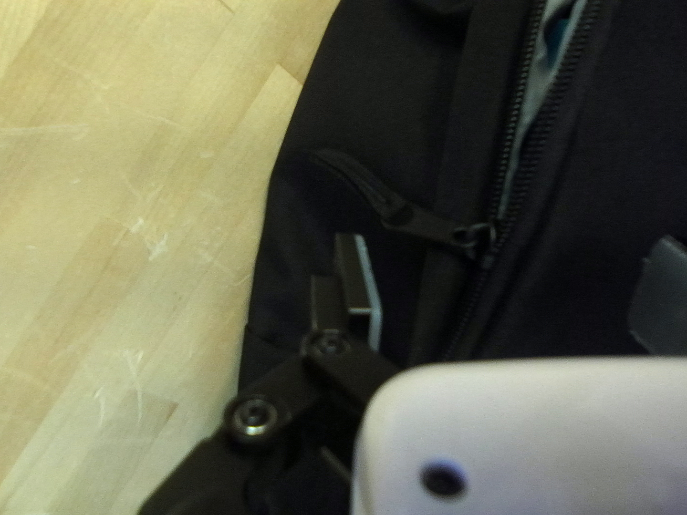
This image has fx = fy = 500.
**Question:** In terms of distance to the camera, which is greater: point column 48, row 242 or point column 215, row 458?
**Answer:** Point column 48, row 242

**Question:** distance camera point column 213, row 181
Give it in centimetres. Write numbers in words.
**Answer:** Twenty-three centimetres

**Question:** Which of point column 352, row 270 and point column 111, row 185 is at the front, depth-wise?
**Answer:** Point column 352, row 270

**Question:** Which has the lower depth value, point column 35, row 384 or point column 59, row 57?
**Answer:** Point column 59, row 57

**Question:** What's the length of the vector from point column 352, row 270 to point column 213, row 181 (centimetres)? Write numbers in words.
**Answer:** Thirteen centimetres

